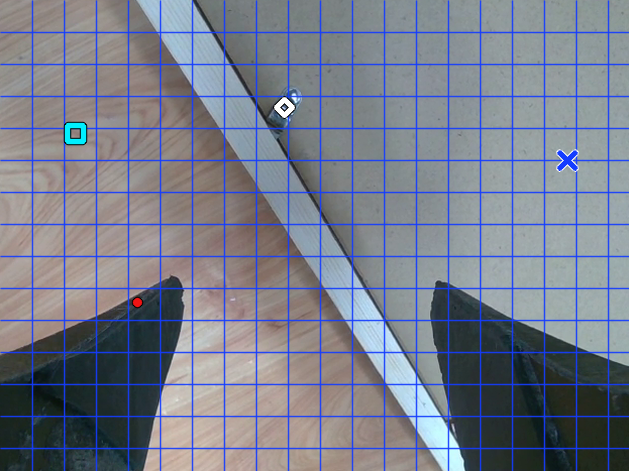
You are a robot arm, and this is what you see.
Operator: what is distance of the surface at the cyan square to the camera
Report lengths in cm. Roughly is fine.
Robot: 20 centimetres
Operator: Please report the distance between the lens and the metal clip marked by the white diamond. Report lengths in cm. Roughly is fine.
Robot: 19 centimetres
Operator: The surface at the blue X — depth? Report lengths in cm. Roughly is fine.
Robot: 21 centimetres
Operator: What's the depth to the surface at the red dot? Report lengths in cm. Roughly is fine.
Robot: 12 centimetres
